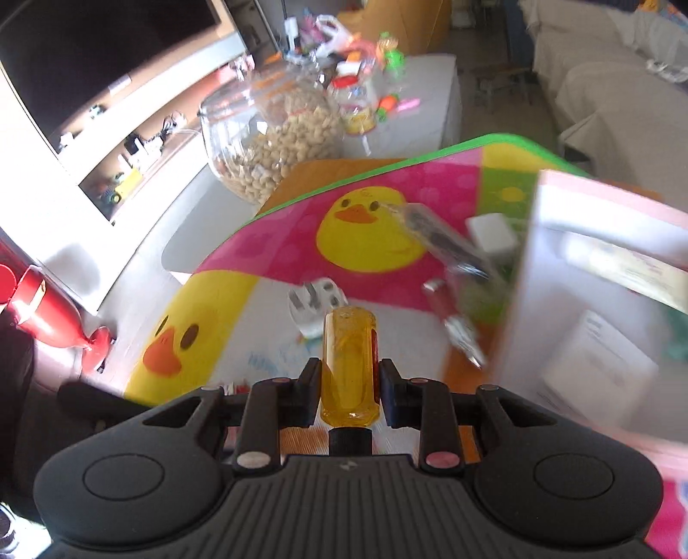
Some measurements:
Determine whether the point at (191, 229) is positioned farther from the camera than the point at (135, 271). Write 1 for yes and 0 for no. 0
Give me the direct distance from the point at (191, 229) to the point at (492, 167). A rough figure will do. 26 inches
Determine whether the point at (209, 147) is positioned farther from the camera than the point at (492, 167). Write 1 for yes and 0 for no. 1
